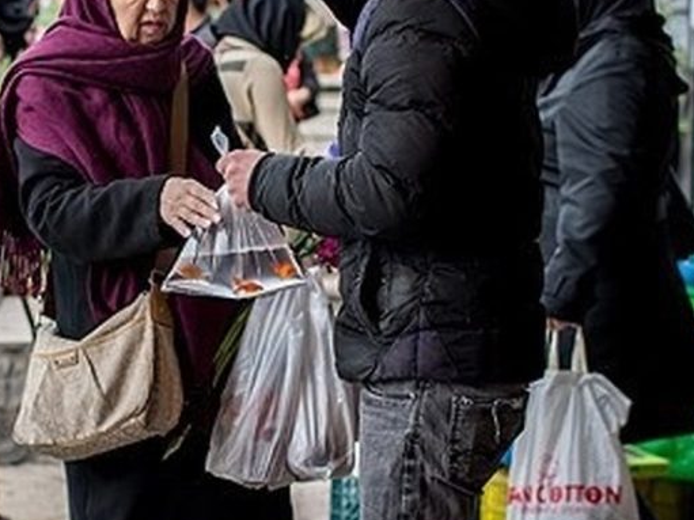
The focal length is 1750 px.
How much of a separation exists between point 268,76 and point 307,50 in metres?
4.89

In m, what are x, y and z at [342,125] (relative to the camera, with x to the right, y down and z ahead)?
(-0.01, -0.25, 3.25)

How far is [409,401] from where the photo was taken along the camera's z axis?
10.6ft

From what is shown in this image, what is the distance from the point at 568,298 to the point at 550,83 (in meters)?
0.66

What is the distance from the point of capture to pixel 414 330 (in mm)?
3184

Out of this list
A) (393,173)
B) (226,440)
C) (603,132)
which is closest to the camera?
(393,173)

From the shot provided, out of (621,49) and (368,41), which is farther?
(621,49)

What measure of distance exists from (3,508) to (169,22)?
134 inches

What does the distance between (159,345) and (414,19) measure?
94 cm

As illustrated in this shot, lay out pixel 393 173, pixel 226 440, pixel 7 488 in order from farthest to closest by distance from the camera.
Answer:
pixel 7 488, pixel 226 440, pixel 393 173

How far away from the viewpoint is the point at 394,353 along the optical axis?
3201 millimetres

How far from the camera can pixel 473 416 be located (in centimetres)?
323

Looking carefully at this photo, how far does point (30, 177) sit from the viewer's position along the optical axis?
140 inches

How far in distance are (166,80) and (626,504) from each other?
5.81 feet

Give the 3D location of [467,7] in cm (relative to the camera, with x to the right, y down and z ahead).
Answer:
(21, -44, 303)

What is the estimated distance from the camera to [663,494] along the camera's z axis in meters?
5.95

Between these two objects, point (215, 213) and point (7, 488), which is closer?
point (215, 213)

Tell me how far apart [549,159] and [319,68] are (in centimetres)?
1156

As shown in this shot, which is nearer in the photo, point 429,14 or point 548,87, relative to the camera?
point 429,14

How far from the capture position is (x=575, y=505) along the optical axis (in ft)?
14.9

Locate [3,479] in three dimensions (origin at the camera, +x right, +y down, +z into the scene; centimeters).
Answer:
(-139, 89, 700)

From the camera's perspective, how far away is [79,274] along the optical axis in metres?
3.65

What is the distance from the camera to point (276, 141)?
5916mm
